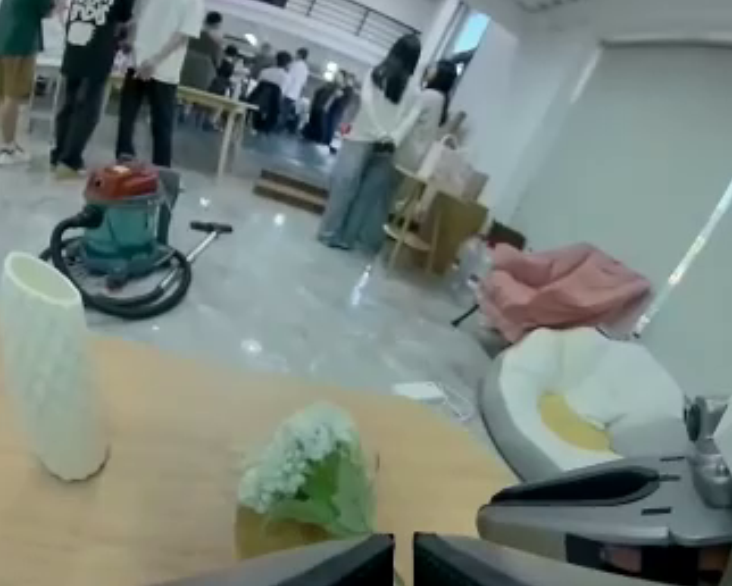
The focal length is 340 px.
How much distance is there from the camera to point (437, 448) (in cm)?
45.6

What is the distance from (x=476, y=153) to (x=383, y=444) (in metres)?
3.84

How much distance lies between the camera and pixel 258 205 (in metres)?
2.93

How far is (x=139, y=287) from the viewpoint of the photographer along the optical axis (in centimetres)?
133.6

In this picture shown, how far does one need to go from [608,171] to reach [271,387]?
2755 mm

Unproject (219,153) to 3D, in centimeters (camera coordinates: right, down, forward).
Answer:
(-164.0, -159.4, 378.0)

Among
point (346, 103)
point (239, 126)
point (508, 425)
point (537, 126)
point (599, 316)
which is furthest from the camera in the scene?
point (346, 103)

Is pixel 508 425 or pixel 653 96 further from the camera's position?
pixel 653 96

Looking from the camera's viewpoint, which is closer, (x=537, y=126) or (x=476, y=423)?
(x=476, y=423)

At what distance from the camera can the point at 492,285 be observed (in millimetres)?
1878

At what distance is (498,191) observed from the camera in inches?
121.82

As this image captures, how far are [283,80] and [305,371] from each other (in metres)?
5.03

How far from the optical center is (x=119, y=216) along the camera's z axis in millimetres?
1216

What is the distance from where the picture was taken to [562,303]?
1.52 m

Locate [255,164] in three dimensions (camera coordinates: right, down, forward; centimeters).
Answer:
(-122.0, -143.7, 380.4)

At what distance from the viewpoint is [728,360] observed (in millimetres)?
1121

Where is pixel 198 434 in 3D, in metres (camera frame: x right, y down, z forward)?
(-0.189, 0.150, 0.346)

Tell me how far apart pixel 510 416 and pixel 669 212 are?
1.68m

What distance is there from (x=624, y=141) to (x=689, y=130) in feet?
1.69

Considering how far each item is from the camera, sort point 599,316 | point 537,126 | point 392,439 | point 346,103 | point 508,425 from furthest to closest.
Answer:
point 346,103 > point 537,126 > point 599,316 > point 508,425 > point 392,439

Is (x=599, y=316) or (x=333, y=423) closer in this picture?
(x=333, y=423)

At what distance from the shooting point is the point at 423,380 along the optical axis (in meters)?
1.48

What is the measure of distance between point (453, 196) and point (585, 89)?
5.729ft
